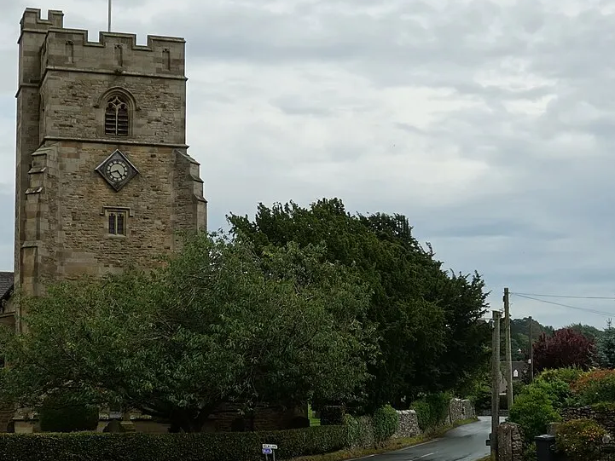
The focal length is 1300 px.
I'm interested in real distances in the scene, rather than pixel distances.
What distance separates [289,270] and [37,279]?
51.2ft

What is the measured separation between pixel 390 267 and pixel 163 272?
1605 centimetres

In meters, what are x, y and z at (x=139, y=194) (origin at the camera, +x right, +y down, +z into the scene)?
(-8.01, -1.70, 61.95)

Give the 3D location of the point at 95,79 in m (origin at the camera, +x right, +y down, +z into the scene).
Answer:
(-10.09, -7.18, 61.78)

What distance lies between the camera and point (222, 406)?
51132 millimetres

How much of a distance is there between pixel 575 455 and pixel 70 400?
1784 cm

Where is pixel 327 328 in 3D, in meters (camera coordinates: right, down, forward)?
(0.71, 3.38, 44.52)

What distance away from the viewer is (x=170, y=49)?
63.3 meters

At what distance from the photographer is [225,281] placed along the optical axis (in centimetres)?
4529

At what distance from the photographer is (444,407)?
7828cm

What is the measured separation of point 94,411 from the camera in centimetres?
4729

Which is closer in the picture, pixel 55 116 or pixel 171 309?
pixel 171 309

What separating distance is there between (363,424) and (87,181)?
17.2 meters

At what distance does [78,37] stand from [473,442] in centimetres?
2707

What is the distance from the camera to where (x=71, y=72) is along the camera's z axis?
61.2m

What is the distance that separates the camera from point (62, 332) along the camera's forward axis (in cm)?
4516

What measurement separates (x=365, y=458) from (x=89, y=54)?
78.4ft

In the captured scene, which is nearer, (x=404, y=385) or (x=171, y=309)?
(x=171, y=309)

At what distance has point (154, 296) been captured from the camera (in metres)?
44.7

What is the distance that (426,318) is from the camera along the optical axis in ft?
195

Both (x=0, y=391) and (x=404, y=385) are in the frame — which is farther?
(x=404, y=385)
